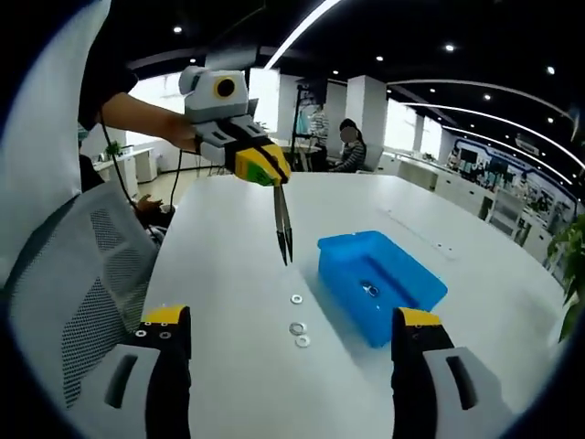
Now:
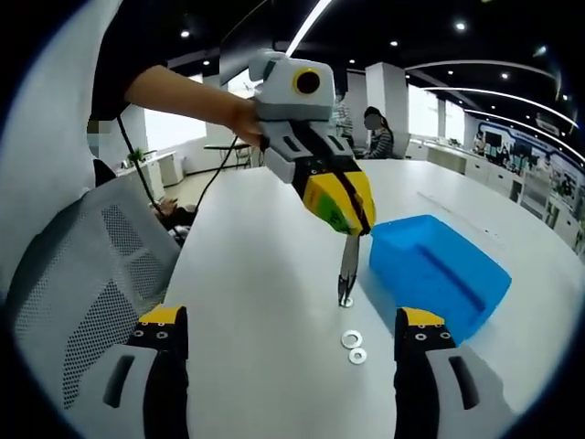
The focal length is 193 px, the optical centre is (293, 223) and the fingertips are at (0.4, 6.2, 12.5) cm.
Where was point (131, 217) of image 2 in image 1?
[115, 220]
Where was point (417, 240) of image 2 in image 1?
[363, 252]
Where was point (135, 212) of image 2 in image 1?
[119, 215]
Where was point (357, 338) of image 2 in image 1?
[303, 327]
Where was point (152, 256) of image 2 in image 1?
[132, 254]
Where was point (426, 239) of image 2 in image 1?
[371, 251]
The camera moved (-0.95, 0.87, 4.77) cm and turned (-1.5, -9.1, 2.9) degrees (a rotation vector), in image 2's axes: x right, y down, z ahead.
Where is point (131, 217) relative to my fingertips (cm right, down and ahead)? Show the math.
Match in image 1: (115, 220)
Lens distortion: too large to triangulate
Depth by eye ≈ 21.1 cm
Right of the camera ≈ -24.1 cm
Down from the camera ≈ -0.9 cm
Offset = (right, down, depth) - fingertips = (-24.1, -0.9, 21.1) - (0.4, 6.2, 12.5) = (-24.5, -7.1, 8.6) cm
Between the fingers? no
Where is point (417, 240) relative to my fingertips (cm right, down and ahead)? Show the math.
Match in image 1: (363, 252)
Lens distortion: too large to triangulate
Depth by eye ≈ 24.3 cm
Right of the camera ≈ 18.3 cm
Down from the camera ≈ 2.5 cm
Offset = (right, down, depth) - fingertips = (18.3, 2.5, 24.3) - (0.4, 6.2, 12.5) = (17.9, -3.7, 11.8) cm
Between the fingers? no
